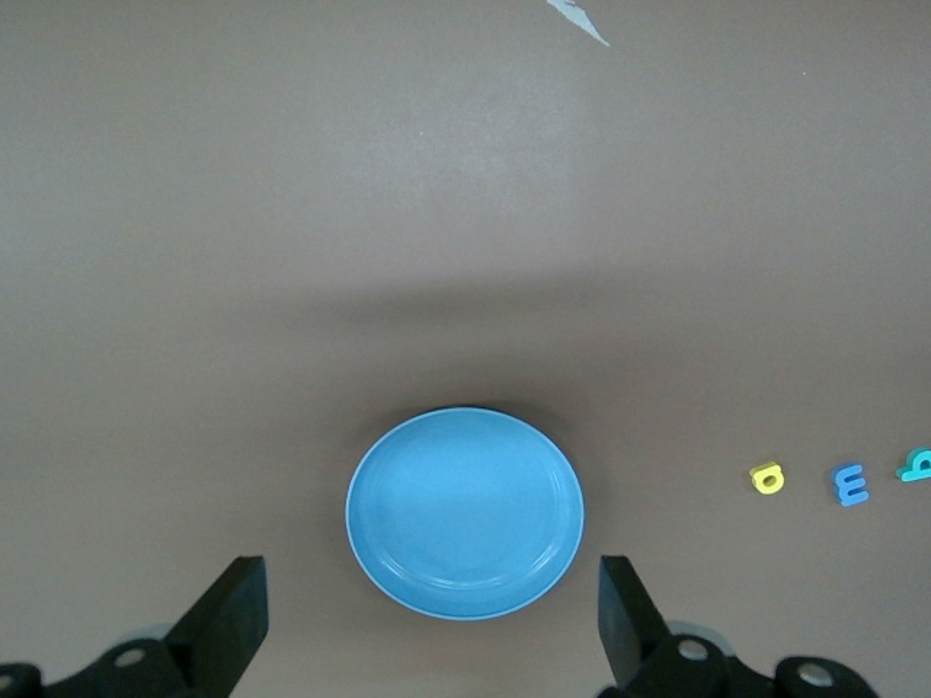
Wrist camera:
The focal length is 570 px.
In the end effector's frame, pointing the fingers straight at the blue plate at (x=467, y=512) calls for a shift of 0.8 centimeters to the right and 10.2 centimeters down.
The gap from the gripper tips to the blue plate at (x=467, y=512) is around 33.1 centimeters.
